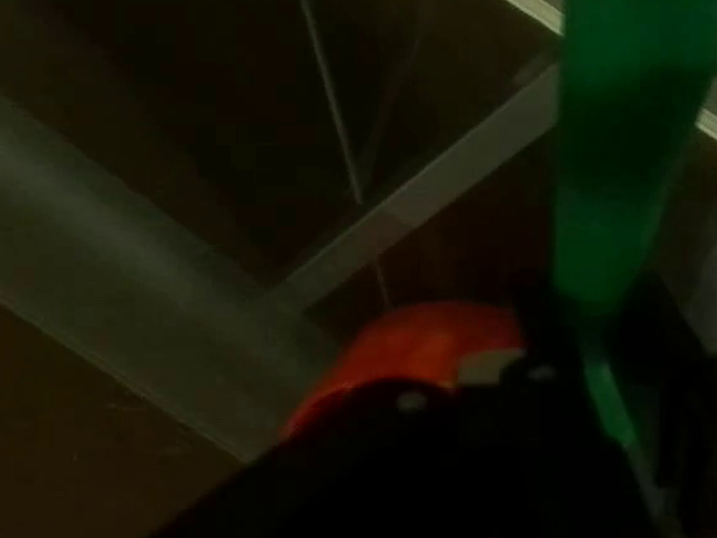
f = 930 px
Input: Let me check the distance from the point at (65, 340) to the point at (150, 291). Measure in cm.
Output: About 4.8 cm, straight-line.
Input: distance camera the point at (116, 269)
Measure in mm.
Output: 376 mm or so.
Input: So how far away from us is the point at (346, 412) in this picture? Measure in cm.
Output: Maybe 12.0 cm.
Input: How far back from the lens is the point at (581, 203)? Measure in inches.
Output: It's about 5.4 in away.
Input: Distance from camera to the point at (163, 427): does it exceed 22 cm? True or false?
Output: True
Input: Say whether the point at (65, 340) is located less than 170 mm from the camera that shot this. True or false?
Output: False
